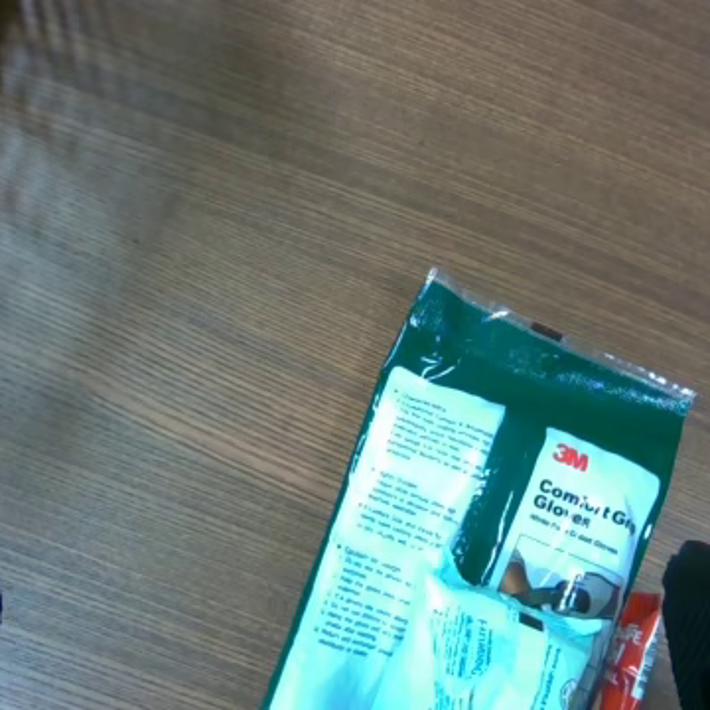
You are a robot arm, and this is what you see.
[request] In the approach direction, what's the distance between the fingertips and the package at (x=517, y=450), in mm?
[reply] Around 155 mm to go.
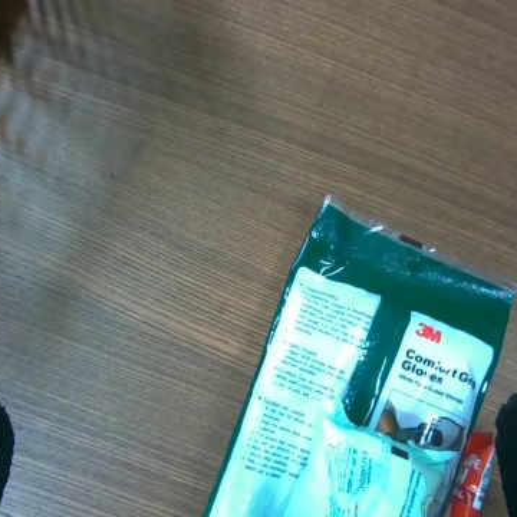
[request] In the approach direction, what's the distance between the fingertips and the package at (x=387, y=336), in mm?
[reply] Around 151 mm to go.
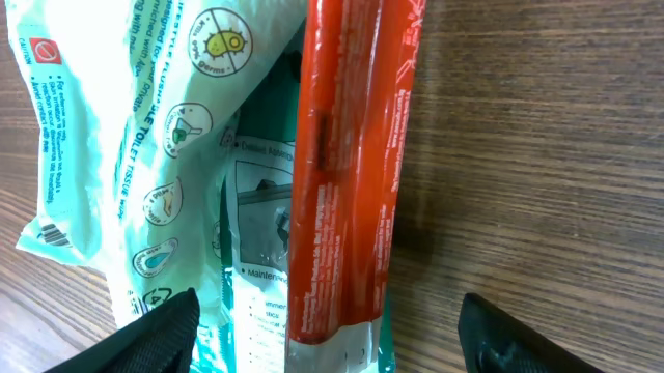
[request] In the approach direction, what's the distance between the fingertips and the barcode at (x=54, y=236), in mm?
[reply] Around 9 mm to go.
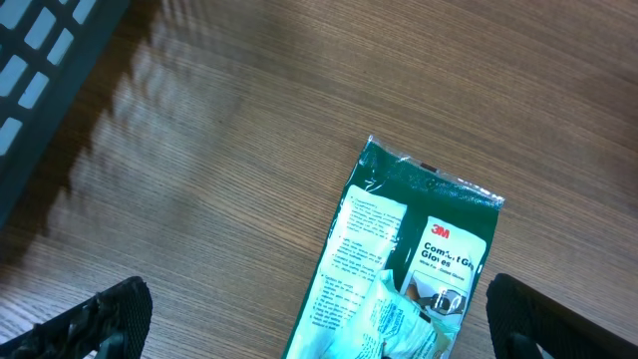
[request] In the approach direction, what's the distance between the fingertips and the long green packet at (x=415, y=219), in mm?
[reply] Around 158 mm to go.
